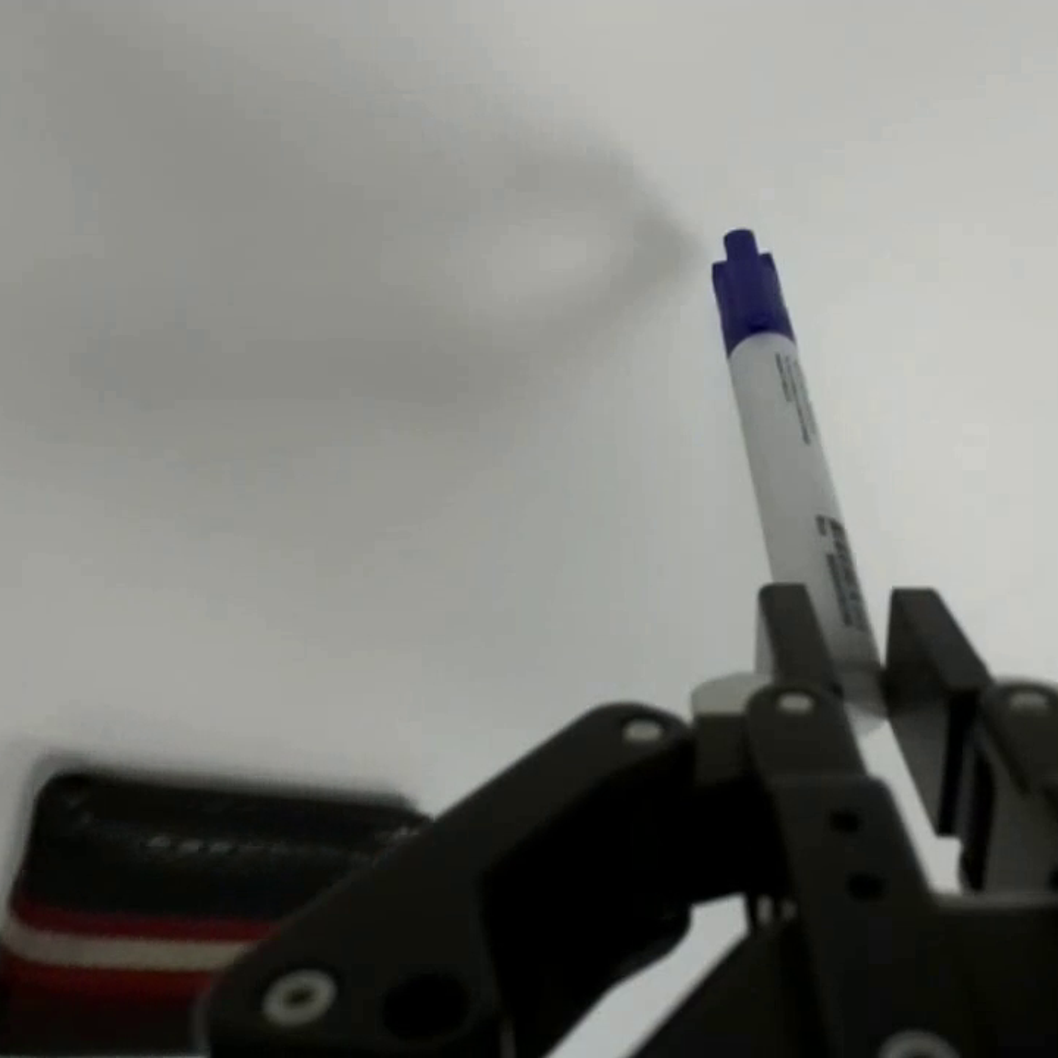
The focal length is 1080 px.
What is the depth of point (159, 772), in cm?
30.4
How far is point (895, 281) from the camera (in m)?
0.306
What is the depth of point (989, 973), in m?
0.087
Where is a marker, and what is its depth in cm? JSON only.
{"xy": [804, 526], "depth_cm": 18.6}
